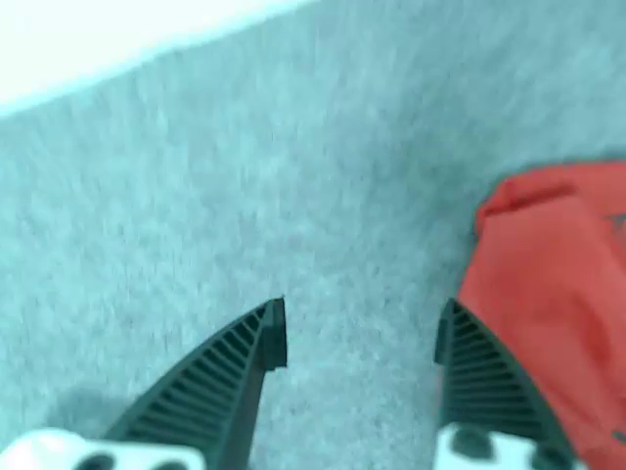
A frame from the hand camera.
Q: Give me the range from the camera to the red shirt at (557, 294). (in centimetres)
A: 24.6 centimetres or so.
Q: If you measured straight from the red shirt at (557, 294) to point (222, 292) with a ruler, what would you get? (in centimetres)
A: Just about 19.8 centimetres.
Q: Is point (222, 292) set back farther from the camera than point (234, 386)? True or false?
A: true
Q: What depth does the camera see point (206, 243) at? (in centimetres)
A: Roughly 29.4 centimetres from the viewpoint.
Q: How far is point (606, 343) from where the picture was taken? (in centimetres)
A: Estimated at 23.6 centimetres.
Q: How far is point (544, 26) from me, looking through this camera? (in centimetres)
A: 27.8 centimetres.
